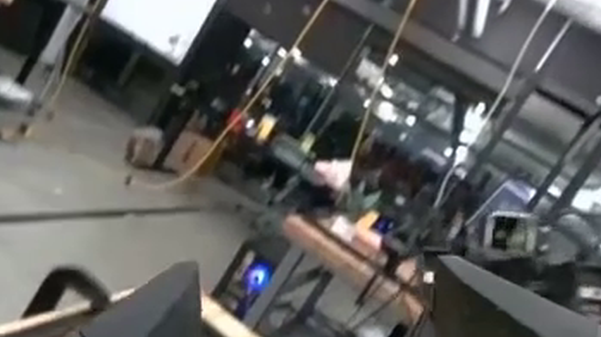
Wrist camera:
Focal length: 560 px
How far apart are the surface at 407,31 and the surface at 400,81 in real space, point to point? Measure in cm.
45.6 centimeters

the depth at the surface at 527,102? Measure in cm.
515.3 centimeters

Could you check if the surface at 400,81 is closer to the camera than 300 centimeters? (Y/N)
N

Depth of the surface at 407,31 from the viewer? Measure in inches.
202.8 inches

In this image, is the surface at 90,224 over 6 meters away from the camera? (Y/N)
N

